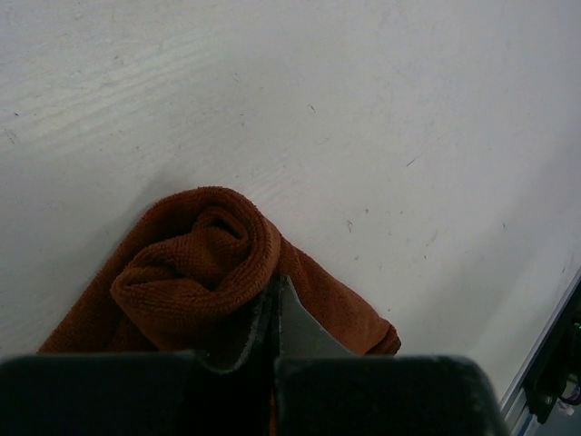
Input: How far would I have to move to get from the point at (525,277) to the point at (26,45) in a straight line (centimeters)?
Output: 40.4 centimeters
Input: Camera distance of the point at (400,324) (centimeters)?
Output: 23.3 centimeters
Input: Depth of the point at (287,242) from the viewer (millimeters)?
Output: 156 millimeters
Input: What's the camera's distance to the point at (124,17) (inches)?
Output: 4.8 inches
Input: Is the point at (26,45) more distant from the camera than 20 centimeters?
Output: nope
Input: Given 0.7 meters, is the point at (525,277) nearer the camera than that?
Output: yep
